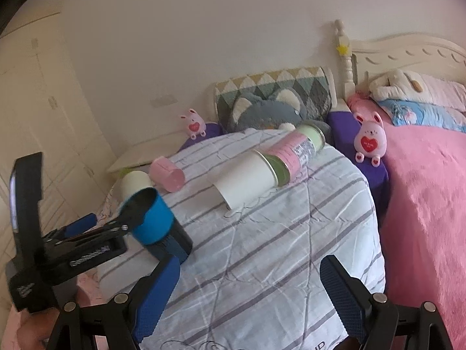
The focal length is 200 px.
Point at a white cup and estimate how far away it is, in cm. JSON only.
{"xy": [249, 175], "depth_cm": 30.7}
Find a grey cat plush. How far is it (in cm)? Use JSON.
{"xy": [283, 107], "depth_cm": 89.6}
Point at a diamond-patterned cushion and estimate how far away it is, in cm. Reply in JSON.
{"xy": [309, 82], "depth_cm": 90.1}
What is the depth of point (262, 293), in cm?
21.4
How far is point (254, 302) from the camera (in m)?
0.208
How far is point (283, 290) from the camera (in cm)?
21.1
